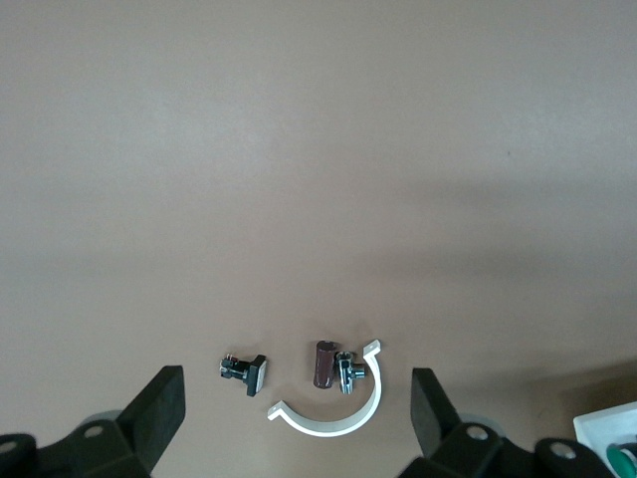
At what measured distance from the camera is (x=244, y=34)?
0.47m

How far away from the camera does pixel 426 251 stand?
52.2 cm

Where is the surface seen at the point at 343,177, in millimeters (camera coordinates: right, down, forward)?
(29, -86, 506)

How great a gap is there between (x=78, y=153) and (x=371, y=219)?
1.327 feet

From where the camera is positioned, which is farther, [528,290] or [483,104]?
[528,290]

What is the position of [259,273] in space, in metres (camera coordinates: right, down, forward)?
(-0.087, 0.042, 0.540)

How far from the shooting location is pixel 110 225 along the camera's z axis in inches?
21.04

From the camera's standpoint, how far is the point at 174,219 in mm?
529

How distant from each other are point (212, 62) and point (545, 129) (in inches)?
16.83

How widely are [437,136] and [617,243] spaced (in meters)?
0.28

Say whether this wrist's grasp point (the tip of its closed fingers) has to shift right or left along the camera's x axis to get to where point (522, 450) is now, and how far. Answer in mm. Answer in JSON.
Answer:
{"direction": "right", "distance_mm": 66}

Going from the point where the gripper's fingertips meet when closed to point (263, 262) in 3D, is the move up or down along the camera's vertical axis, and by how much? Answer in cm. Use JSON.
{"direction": "up", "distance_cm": 3.6}

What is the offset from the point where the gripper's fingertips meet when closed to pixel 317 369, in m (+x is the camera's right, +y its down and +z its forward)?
(0.004, 0.117, 0.380)

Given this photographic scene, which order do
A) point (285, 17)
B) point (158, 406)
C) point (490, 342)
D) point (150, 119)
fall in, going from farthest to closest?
point (490, 342) > point (150, 119) > point (285, 17) > point (158, 406)

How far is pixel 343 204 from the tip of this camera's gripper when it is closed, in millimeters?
369

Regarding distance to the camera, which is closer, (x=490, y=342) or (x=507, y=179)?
(x=507, y=179)

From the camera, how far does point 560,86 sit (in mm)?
469

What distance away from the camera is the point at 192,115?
1.630 ft

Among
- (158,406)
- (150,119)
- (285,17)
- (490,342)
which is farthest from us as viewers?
(490,342)

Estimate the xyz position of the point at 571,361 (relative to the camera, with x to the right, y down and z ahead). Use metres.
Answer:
(0.358, 0.170, 0.547)

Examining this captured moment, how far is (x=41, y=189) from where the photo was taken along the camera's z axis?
0.53m

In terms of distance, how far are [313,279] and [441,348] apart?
20.9 cm

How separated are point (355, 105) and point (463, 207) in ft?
0.63

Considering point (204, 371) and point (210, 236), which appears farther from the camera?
point (204, 371)

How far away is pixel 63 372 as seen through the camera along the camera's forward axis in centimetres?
58.9

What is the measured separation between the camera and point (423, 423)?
0.14m

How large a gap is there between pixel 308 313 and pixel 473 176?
0.29 meters
